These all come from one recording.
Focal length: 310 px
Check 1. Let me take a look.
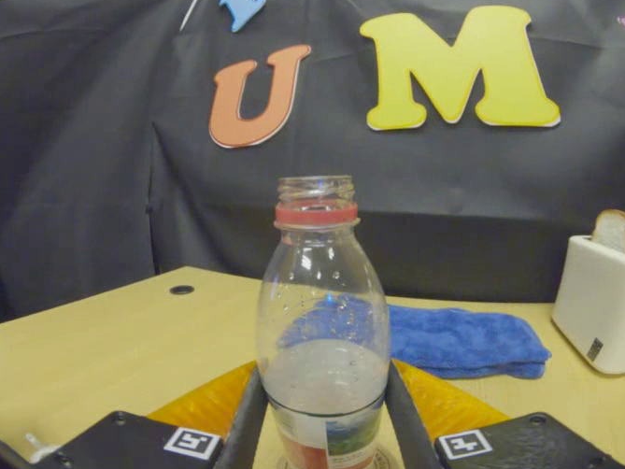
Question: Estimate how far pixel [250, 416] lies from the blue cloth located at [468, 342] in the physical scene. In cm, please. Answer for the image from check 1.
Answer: 34.3

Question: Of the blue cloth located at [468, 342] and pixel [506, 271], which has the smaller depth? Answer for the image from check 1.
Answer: blue cloth located at [468, 342]

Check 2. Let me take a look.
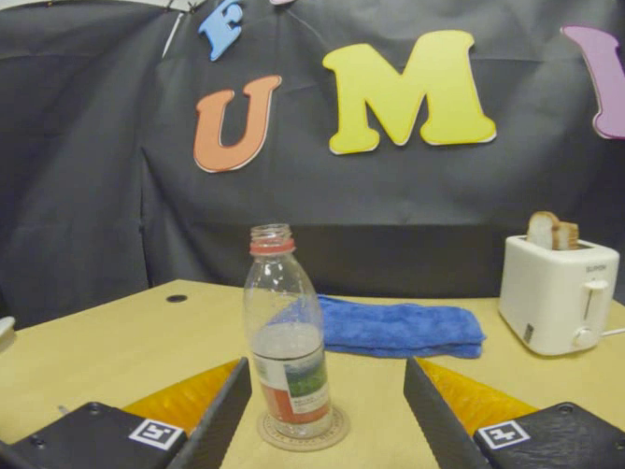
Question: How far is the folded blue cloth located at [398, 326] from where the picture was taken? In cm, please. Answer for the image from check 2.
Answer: 45.2

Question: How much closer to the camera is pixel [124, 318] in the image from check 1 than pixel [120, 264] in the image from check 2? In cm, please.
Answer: 52.5

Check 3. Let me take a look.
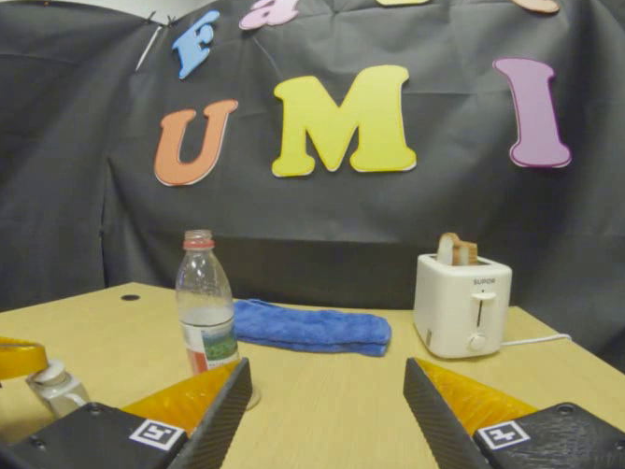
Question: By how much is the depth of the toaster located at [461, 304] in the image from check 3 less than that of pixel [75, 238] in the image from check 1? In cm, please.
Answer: 48.0

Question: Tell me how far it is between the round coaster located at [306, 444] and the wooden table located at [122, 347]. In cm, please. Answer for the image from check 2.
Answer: 37.2

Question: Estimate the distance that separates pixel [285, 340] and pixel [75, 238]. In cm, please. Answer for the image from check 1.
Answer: 114.1

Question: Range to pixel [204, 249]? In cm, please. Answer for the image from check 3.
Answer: 29.5

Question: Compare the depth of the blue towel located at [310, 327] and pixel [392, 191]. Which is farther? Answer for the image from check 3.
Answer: pixel [392, 191]

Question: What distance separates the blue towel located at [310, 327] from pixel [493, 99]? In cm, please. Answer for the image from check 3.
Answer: 67.6

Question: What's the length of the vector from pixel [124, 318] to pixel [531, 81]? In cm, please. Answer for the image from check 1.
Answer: 85.9

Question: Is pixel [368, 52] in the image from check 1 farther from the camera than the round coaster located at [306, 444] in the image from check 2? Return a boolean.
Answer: true

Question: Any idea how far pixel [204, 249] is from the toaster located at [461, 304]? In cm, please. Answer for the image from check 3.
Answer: 34.2

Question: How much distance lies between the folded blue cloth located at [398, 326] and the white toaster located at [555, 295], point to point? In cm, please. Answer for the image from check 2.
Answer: 25.5

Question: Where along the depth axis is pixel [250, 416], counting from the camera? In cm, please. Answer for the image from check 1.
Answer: 9.3

